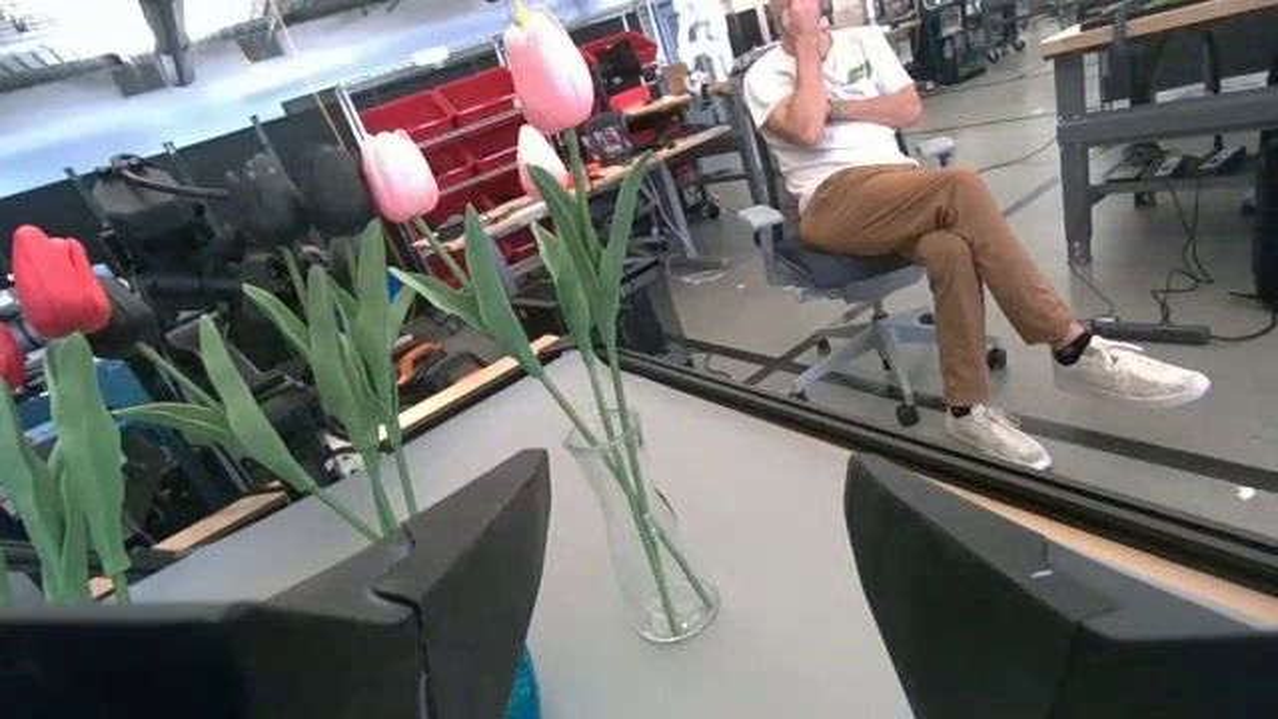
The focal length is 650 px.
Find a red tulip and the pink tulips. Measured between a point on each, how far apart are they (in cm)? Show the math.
Red tulip: pixel (56, 280), depth ≈ 27.7 cm
Pink tulips: pixel (550, 72), depth ≈ 26.1 cm
Offset across the image ≈ 23.2 cm
Depth offset = 27.7 − 26.1 = 1.6 cm
Straight-line distance = √(offset across the image² + depth offset²) = √(23.2² + 1.6²) = 23.3 cm
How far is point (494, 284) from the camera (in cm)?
35.0
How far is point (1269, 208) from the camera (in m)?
1.79
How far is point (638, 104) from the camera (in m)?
4.28
